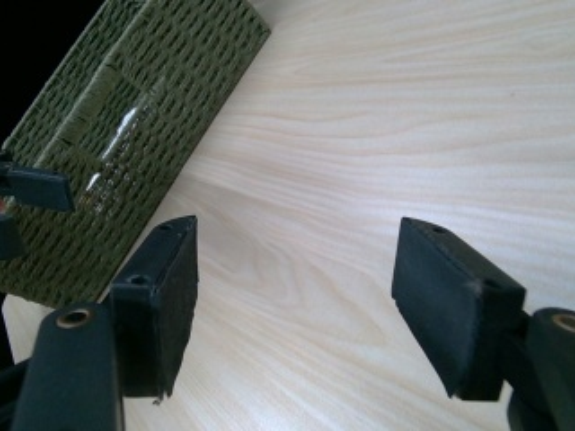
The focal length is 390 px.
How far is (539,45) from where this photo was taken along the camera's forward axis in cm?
22.7

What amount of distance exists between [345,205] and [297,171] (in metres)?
0.061

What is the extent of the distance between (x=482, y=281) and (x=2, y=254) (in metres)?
0.213

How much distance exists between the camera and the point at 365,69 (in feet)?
1.017

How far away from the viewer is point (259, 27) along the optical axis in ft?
1.423

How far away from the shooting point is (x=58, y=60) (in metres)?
1.017

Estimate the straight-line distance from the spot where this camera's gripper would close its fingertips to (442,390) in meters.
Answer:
0.113

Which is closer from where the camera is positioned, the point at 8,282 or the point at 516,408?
the point at 516,408

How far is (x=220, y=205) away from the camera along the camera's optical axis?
1.122 feet

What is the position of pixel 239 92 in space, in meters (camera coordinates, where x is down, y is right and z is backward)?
(-0.134, -0.052, -0.421)

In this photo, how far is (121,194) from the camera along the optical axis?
0.381m

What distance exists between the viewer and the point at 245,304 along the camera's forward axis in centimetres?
26.7

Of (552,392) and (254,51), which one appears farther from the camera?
(254,51)

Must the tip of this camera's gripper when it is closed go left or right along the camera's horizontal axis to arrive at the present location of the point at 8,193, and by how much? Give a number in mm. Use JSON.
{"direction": "left", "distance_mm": 173}

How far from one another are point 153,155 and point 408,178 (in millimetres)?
265

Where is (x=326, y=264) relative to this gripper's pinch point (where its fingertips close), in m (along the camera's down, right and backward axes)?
(0.024, 0.023, -0.130)

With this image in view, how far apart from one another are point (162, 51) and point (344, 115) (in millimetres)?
201

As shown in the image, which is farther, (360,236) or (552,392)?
(360,236)

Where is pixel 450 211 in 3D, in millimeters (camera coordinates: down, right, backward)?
(-2, 85, -212)

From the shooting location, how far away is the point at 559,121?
7.86 inches

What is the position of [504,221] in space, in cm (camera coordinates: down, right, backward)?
(0.3, 10.2, -19.3)

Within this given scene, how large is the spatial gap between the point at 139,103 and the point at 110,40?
0.273 metres

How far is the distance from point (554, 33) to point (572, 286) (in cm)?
14.6

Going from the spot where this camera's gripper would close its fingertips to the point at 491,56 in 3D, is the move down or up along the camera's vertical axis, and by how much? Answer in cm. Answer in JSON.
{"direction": "up", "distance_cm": 10.2}

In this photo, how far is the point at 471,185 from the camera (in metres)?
0.211

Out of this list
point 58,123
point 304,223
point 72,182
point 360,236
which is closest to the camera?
point 360,236

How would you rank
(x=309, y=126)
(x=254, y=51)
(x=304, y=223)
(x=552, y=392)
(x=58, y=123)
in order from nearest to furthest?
(x=552, y=392)
(x=304, y=223)
(x=309, y=126)
(x=254, y=51)
(x=58, y=123)
